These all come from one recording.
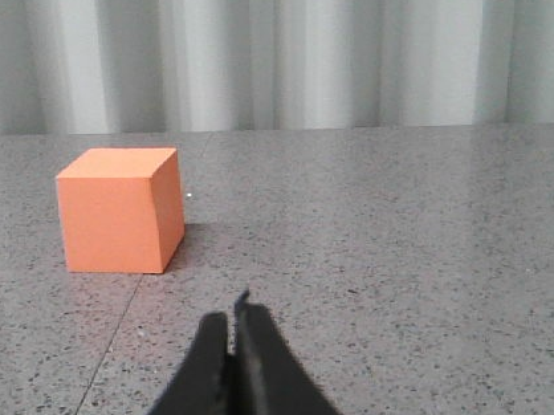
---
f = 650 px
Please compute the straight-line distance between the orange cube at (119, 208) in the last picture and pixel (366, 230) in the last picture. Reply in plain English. The estimated distance from pixel (366, 230) in the last picture to the orange cube at (119, 208) in the last picture is 166 millimeters.
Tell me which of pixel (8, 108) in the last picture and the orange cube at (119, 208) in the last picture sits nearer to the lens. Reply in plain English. Of pixel (8, 108) in the last picture and the orange cube at (119, 208) in the last picture, the lower depth value goes to the orange cube at (119, 208) in the last picture.
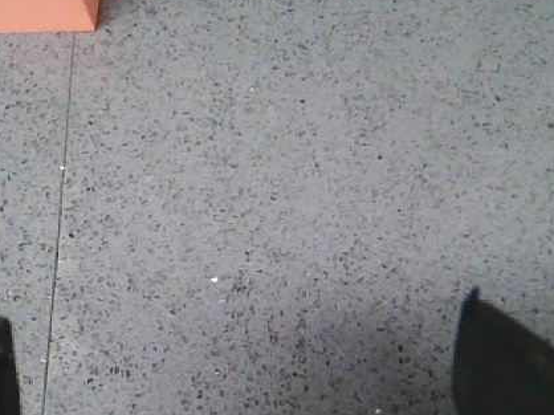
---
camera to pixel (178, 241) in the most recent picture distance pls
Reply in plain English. The distance between the camera and pixel (178, 241) in the most recent picture comes out to 300 millimeters.
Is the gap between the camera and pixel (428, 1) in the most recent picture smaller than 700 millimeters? yes
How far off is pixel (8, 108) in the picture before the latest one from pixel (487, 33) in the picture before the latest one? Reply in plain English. A string stretched from pixel (487, 33) in the picture before the latest one to pixel (8, 108) in the picture before the latest one would measure 518 millimeters.
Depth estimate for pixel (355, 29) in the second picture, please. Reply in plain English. Pixel (355, 29) in the second picture lies at roughly 347 millimeters from the camera.
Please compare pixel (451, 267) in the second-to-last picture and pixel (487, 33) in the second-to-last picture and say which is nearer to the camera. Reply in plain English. Checking pixel (451, 267) in the second-to-last picture against pixel (487, 33) in the second-to-last picture, the one with less depth is pixel (451, 267) in the second-to-last picture.
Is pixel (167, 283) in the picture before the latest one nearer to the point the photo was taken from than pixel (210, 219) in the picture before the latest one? yes
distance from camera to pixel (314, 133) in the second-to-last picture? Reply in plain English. The depth of pixel (314, 133) in the second-to-last picture is 682 millimeters.
